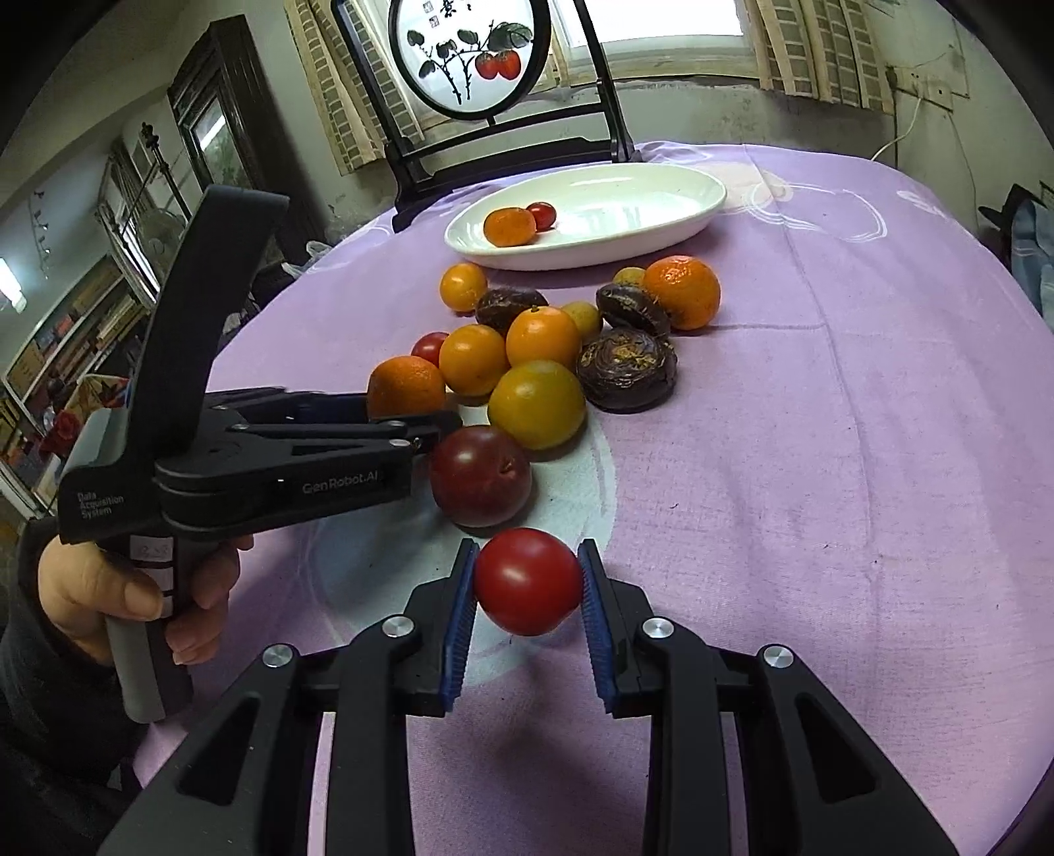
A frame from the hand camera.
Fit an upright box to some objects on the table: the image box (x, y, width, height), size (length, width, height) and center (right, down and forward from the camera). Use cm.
dark brown mushroom: [578, 328, 99, 85]; [4.2, 3.4, 2.2]; [4.5, -2.3, 17.8] cm

